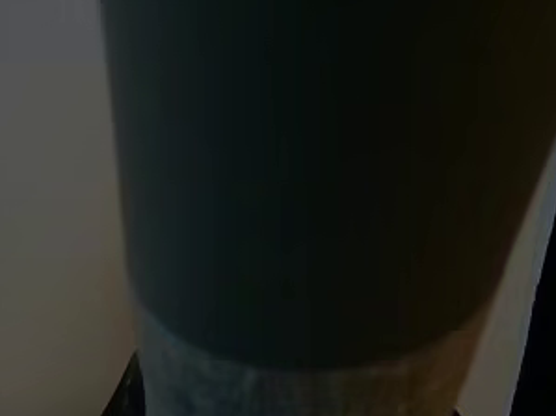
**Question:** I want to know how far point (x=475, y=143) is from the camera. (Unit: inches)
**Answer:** 1.8 in.

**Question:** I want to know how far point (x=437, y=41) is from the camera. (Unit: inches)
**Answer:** 1.6 in.

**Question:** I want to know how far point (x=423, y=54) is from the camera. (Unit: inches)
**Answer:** 1.7 in.

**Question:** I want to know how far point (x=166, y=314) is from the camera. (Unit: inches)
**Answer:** 2.1 in.

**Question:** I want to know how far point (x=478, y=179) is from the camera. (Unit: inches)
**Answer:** 1.9 in.

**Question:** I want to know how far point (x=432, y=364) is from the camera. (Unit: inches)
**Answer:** 2.1 in.

